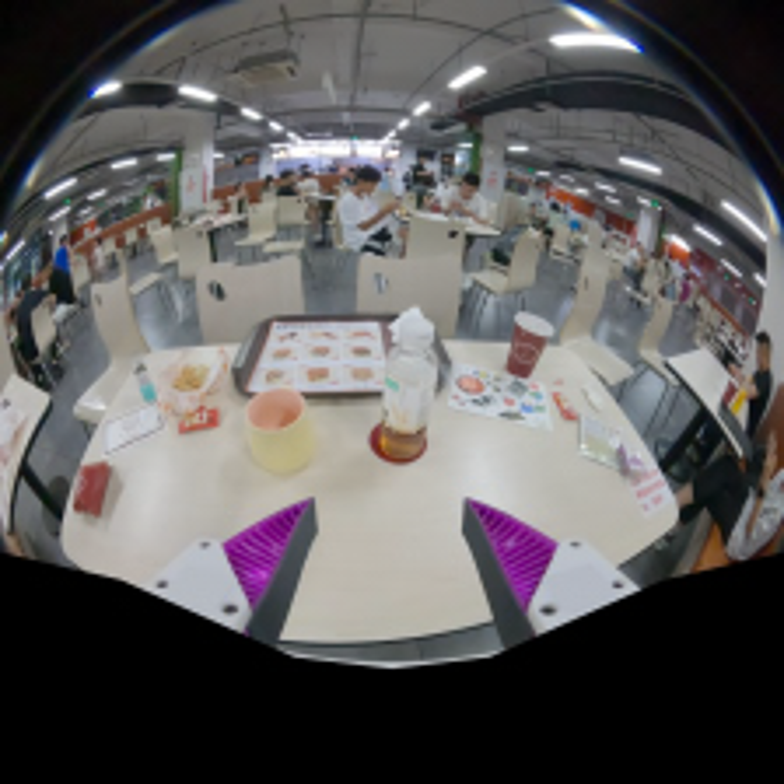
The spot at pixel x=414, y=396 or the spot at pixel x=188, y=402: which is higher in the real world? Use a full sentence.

Of the spot at pixel x=414, y=396 and the spot at pixel x=188, y=402, the spot at pixel x=414, y=396 is higher.

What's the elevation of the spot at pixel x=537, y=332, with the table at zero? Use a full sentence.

Relative to the table, the height of the spot at pixel x=537, y=332 is 11.6 centimetres.

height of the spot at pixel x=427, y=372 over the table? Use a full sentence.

The spot at pixel x=427, y=372 is 15.7 centimetres above the table.

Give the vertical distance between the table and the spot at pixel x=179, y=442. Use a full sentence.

The spot at pixel x=179, y=442 is 0.0 centimetres above the table.

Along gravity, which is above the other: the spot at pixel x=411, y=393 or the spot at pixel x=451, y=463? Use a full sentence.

Of the spot at pixel x=411, y=393 and the spot at pixel x=451, y=463, the spot at pixel x=411, y=393 is higher.

